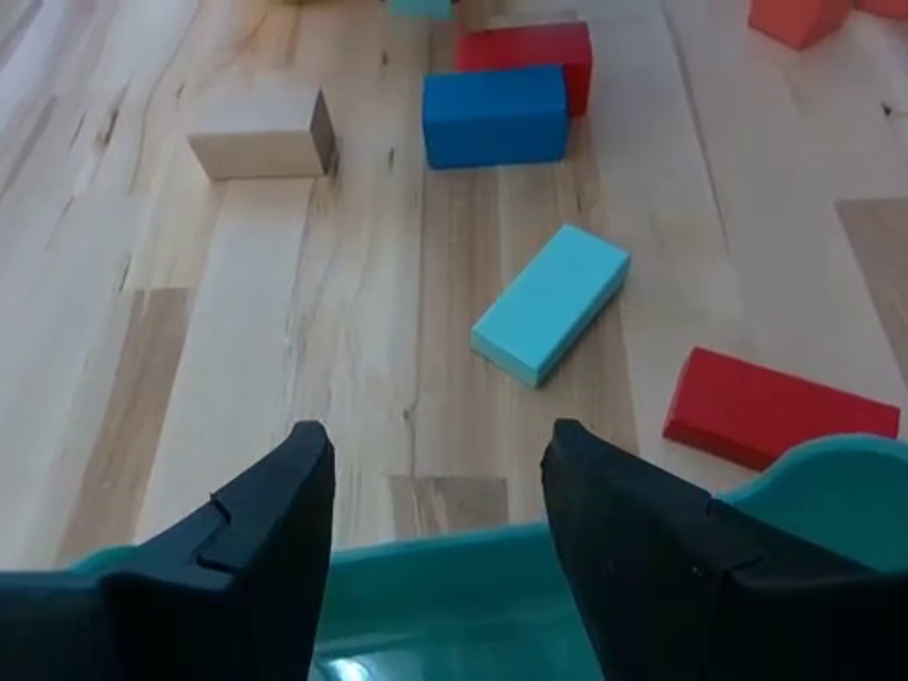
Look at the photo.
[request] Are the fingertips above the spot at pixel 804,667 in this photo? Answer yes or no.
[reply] yes
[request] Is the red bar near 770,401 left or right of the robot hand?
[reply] right
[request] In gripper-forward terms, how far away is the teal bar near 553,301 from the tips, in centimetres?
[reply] around 11.6 cm
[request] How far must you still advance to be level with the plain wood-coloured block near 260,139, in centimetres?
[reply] around 19.5 cm
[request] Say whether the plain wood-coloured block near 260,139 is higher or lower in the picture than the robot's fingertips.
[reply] higher
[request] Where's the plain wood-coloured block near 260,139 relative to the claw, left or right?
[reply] left
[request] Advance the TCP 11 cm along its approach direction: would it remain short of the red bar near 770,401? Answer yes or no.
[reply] no
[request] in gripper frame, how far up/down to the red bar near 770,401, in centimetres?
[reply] 2.6 cm down
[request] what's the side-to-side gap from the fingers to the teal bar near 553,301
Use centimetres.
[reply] 5.2 cm right
